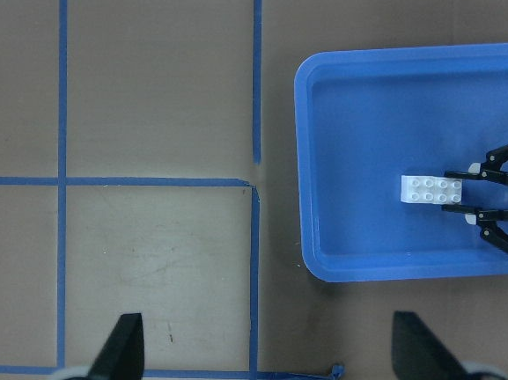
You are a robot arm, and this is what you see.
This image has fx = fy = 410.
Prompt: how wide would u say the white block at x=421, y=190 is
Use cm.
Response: 3 centimeters

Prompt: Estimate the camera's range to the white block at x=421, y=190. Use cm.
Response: Maybe 48 centimeters.

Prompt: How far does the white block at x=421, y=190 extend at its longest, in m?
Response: It's 0.07 meters long.

